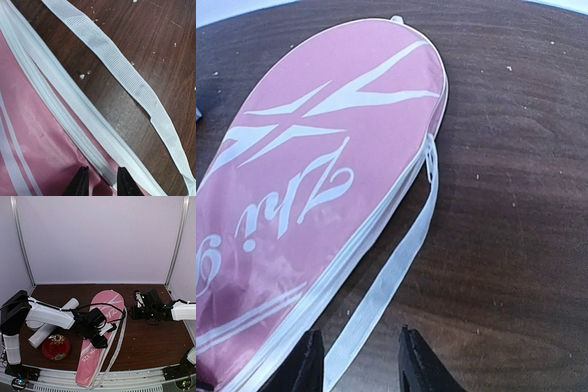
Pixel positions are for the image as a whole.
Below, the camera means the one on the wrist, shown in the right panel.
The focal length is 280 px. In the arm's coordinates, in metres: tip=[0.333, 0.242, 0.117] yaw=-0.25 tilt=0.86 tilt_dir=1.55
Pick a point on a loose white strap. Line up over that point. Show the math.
Loose white strap: at (397, 269)
Where the gripper would land: (398, 325)
Error right in the image ≈ 0.001 m
Error up in the image ≈ 0.042 m
Image right, in the arm's axes = (cos(yaw), sin(yaw)) = (cos(-0.25), sin(-0.25)) = (0.969, -0.247)
Image up, in the arm's axes = (-sin(yaw), cos(yaw)) = (0.247, 0.969)
Move = error right × image right + error up × image up = 0.001 × (0.969, -0.247) + 0.042 × (0.247, 0.969) = (0.011, 0.040) m
Goal = tip + move = (0.333, 0.242) + (0.011, 0.040) = (0.344, 0.282) m
Length of the move = √(0.011² + 0.040²) = 0.041 m
Lined up before moving (within 0.02 m)? 0.041 ≥ 0.02, so no
